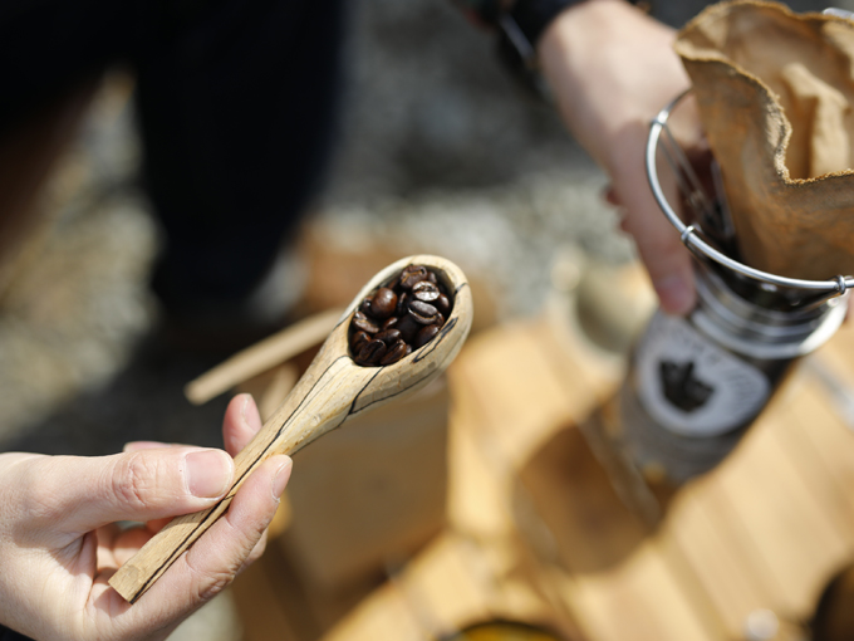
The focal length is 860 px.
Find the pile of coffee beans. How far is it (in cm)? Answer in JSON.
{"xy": [398, 318], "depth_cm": 26.6}
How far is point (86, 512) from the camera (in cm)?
25.7
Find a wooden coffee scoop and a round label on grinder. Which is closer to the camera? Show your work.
Wooden coffee scoop: at (318, 411), depth ≈ 26.1 cm
Round label on grinder: at (695, 381), depth ≈ 32.2 cm
Depths: 26.1 < 32.2
Closer: wooden coffee scoop
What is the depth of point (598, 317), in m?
0.45
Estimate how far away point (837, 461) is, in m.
0.41
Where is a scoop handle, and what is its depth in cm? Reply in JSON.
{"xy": [270, 440], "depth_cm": 26.0}
